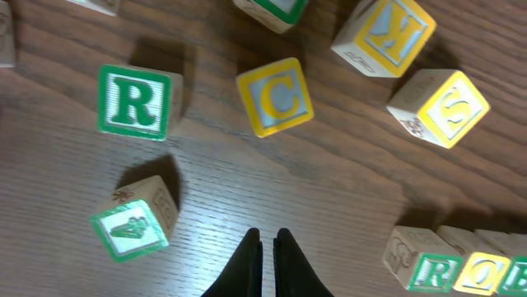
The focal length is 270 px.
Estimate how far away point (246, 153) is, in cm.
16.0
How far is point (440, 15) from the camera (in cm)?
15.0
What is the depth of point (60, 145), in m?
0.147
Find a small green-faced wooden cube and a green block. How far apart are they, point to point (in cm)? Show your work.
Small green-faced wooden cube: pixel (137, 90), depth ≈ 11.5 cm
Green block: pixel (438, 267), depth ≈ 16.4 cm
Gap across the image ≈ 19.0 cm
Depth gap = 16.4 - 11.5 = 4.9 cm
Total distance = √(gap across the image² + depth gap²) = √(19.0² + 4.9²) = 19.6 cm
